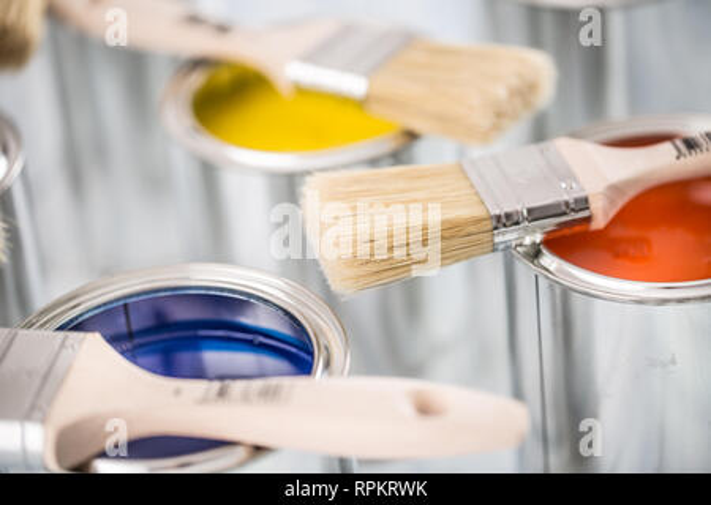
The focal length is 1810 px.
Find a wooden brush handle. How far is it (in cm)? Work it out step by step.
Location: (278, 414)
Edges: (56, 400), (525, 423)
Span in the image = √((525 − 56)² + (423 − 400)²) = 470 px
Physical span ≈ 13.0 cm
Depth = focal length × physical span / span in the image = 1810 × 13.0 / 470 = 50.1 cm
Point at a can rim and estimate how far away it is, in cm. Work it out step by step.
Location: (212, 280)
Edges: (29, 317), (348, 346)
Span in the image = √((348 − 29)² + (346 − 317)²) = 320 px
Physical span ≈ 10.3 cm
Depth = focal length × physical span / span in the image = 1810 × 10.3 / 320 = 58.3 cm
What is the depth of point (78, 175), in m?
0.722
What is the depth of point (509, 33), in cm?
73.9
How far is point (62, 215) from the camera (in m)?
0.701
